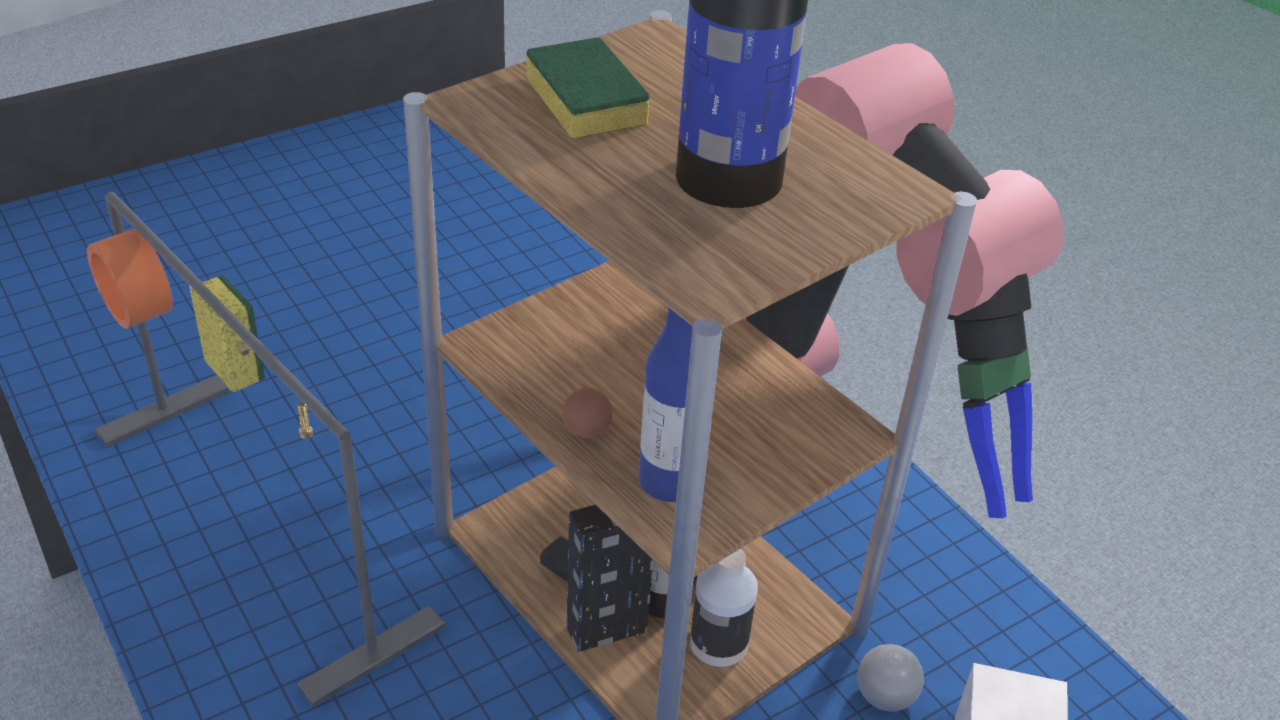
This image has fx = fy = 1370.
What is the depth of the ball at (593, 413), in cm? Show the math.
Actual size ≈ 4.6 cm
Endpoints: (562, 413), (612, 413)
Apparent size = 612 - 562 = 50 px
Distance from the camera = focal length * actual size / apparent size = 1370 * 4.6 / 50 = 126.0 cm
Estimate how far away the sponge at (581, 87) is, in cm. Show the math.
Actual size ≈ 8.3 cm
Endpoints: (540, 95), (635, 78)
Apparent size = sqrt((635 - 540)^2 + (95 - 78)^2) = 97 px
Distance from the camera = focal length * actual size / apparent size = 1370 * 8.3 / 97 = 117.2 cm
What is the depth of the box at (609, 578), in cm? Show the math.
Actual size ≈ 8.7 cm
Endpoints: (568, 578), (650, 579)
Apparent size = sqrt((650 - 568)^2 + (579 - 578)^2) = 82 px
Distance from the camera = focal length * actual size / apparent size = 1370 * 8.7 / 82 = 145.4 cm
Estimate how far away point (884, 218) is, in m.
1.085
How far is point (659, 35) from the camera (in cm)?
129.8
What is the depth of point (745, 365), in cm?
136.3
